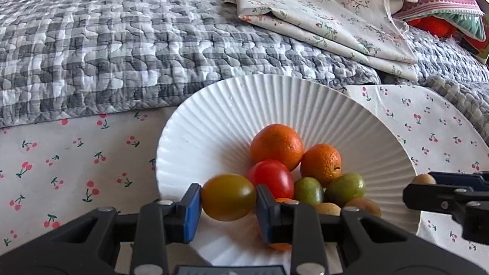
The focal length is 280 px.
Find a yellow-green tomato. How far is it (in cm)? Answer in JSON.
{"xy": [227, 196], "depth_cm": 13.9}
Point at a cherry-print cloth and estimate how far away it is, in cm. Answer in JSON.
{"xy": [7, 186], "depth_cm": 18.1}
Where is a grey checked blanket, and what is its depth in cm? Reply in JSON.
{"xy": [106, 39], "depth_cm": 26.5}
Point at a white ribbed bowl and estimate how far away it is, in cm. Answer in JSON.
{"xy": [205, 141], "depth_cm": 22.2}
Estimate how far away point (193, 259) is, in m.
0.170
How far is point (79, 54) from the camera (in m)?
0.250
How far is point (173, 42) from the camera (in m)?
0.289
